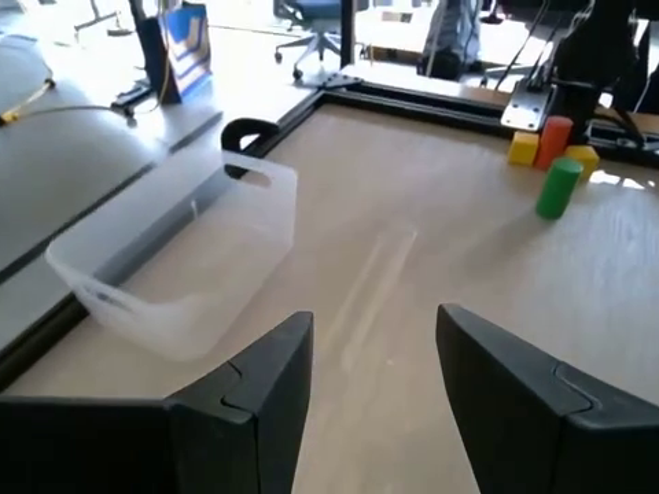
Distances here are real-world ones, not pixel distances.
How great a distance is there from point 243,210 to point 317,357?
200 mm

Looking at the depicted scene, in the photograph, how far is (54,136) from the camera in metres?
2.397

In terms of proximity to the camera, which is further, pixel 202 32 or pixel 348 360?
pixel 202 32

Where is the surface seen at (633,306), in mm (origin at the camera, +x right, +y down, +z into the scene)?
(278, 55, 407)

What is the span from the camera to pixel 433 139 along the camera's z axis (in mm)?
640

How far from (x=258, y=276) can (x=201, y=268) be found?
2.38 inches

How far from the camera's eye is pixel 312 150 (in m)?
0.619

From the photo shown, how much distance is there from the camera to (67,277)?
0.337 metres

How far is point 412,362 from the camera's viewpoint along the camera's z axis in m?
0.364

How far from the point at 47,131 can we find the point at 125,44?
139.9cm

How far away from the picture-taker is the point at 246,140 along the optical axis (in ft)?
2.033

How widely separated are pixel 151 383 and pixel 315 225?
9.22 inches

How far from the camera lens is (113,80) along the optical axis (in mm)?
2970

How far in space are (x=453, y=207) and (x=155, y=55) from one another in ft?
8.791

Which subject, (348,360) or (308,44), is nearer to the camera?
(348,360)

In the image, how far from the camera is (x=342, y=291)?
0.423 m

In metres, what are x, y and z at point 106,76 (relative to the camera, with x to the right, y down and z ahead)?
(-1.534, -1.174, 3.012)

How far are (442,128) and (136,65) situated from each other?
3141 millimetres

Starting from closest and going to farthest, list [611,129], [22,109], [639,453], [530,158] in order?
[639,453] < [530,158] < [611,129] < [22,109]

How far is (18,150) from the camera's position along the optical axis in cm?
229.2

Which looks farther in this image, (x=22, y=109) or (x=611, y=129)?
(x=22, y=109)

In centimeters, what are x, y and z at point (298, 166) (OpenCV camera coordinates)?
(-4.1, -10.6, 58.6)

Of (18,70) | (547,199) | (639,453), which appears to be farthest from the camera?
(18,70)
